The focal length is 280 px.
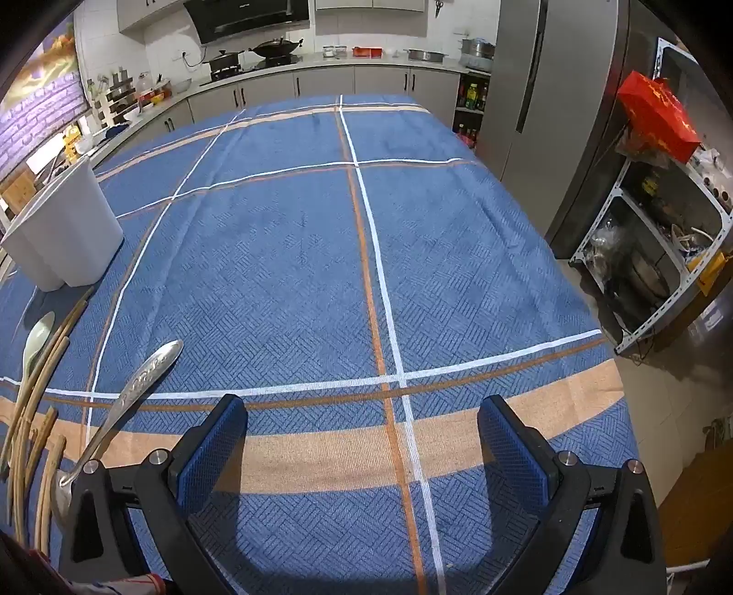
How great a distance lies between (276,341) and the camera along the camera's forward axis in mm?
138

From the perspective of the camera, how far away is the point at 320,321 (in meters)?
0.146

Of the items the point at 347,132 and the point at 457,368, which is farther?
the point at 347,132

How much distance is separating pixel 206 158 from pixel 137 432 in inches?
13.82

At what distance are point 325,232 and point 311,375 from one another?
10.6 cm

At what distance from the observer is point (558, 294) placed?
0.159 m

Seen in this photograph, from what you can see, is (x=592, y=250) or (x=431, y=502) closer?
(x=431, y=502)

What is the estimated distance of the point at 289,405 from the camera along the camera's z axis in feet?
0.390

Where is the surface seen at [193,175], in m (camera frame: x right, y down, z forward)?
(-0.205, -0.173, 0.266)

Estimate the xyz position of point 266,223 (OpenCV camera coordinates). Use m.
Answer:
(-0.072, -0.071, 0.196)

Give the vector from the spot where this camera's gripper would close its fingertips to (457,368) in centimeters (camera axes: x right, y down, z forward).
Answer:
(4.5, -1.1, 0.1)

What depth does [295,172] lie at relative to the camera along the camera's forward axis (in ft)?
0.811

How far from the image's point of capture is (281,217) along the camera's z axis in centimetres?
20.1

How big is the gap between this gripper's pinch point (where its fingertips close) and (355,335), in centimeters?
3.0

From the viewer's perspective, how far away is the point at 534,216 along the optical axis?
117.4cm

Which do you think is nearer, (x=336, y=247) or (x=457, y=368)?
(x=457, y=368)

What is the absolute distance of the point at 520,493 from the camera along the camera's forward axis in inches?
2.59

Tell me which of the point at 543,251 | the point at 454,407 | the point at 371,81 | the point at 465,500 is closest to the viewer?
the point at 465,500

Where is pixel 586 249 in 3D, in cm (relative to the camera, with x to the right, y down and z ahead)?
(117.1, -35.3, 109.0)

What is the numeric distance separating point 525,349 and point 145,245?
29.7 centimetres

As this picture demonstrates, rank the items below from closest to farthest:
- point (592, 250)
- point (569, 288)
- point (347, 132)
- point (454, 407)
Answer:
1. point (454, 407)
2. point (569, 288)
3. point (347, 132)
4. point (592, 250)

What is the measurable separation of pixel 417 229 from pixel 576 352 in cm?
13.6

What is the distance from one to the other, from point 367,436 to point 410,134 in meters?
0.377

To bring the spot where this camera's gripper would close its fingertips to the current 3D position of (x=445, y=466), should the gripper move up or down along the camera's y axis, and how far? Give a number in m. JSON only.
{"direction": "down", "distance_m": 0.026}

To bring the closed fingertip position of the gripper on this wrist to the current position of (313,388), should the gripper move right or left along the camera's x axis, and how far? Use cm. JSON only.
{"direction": "left", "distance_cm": 2.3}

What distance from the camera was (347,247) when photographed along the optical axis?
0.587 feet

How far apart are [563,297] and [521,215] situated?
0.096 meters
